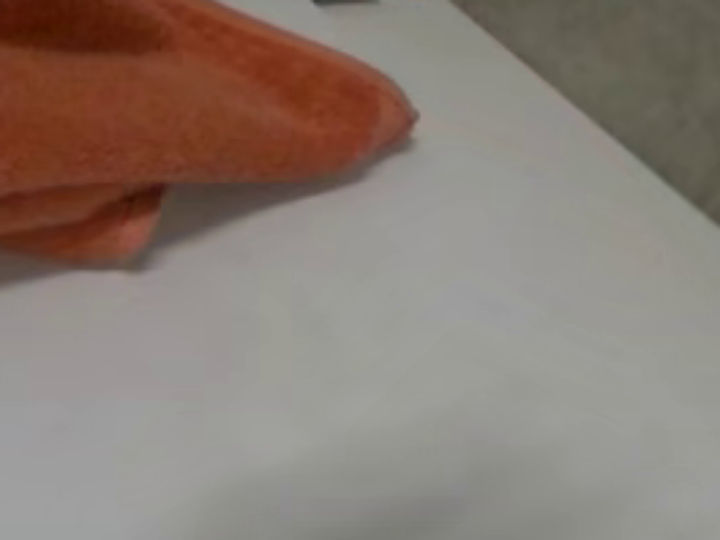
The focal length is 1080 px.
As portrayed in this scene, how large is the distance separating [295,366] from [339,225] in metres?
0.104

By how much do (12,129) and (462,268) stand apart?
20.6 cm

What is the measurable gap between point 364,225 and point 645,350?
0.140 metres

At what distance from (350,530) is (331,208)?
0.589 feet

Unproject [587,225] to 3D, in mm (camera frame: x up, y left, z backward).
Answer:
(24, -123, -570)

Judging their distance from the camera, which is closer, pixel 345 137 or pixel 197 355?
pixel 197 355

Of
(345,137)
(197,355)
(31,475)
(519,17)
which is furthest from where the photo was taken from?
(519,17)

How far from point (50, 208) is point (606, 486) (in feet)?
0.692

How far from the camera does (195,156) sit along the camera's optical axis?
0.389 metres

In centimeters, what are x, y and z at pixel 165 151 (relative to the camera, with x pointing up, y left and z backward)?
(4.1, 6.6, -37.6)

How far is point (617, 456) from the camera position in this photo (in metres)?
0.397

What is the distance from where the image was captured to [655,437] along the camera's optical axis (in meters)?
0.420

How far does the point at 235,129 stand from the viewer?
0.409 metres

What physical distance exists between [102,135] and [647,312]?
11.06 inches

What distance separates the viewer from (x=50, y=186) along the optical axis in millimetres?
344

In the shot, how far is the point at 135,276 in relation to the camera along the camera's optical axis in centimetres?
36.4

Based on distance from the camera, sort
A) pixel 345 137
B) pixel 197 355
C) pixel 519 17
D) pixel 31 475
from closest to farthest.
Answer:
pixel 31 475
pixel 197 355
pixel 345 137
pixel 519 17

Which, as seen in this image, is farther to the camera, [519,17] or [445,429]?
[519,17]

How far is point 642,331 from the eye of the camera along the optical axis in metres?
0.494

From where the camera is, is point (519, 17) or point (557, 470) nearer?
point (557, 470)

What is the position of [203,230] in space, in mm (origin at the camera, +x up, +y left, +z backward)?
(15, 57, -403)

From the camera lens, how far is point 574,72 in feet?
2.401

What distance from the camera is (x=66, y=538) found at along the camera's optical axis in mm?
269
